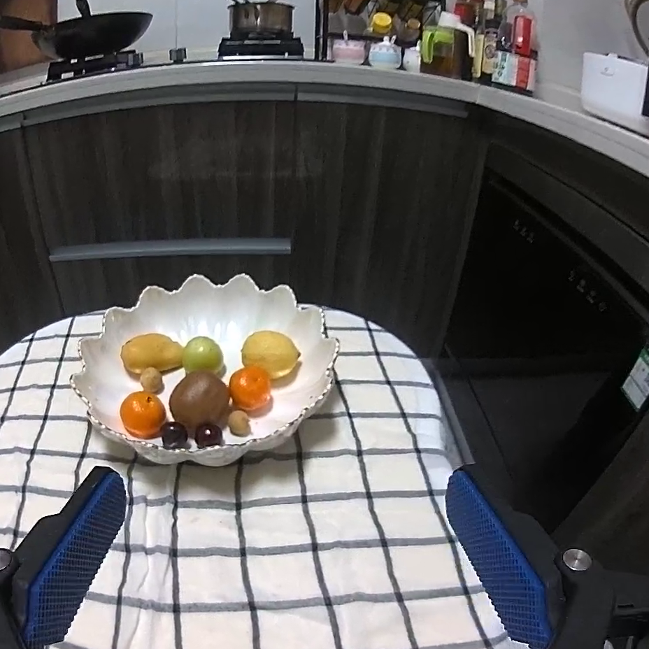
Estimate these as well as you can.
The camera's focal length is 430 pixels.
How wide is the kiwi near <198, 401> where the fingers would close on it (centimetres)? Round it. about 6 centimetres
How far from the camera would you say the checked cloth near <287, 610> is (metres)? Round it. about 0.30 metres
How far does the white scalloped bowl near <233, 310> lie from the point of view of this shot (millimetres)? about 563 millimetres
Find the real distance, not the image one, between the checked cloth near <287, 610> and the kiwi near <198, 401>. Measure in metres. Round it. about 0.21 metres
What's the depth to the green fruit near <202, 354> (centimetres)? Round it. about 48 centimetres
